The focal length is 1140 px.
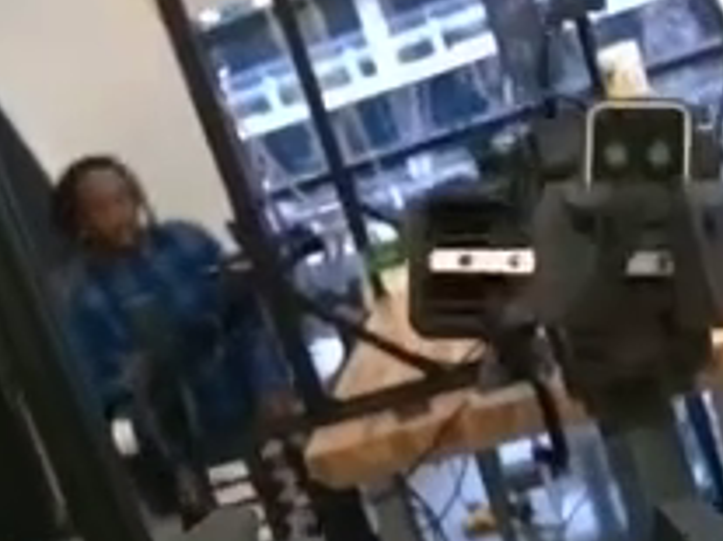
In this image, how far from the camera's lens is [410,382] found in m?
1.965

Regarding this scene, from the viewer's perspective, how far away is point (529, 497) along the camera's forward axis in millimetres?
3201

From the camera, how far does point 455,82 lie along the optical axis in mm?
4712

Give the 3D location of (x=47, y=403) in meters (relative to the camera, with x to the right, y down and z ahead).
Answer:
(-0.201, 0.086, 0.726)

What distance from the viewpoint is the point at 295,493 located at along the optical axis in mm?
1994

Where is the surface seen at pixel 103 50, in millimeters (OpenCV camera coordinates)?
(-922, -776, 4162)

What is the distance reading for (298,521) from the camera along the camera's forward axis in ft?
6.619

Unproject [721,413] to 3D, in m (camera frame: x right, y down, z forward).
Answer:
(0.582, 0.233, 1.821)

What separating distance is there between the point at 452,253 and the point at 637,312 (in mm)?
80

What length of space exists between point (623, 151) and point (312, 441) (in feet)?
4.717

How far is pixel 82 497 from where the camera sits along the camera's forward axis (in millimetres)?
740

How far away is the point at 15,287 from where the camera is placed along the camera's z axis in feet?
2.332

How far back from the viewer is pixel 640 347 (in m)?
0.462

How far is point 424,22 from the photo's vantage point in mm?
4723
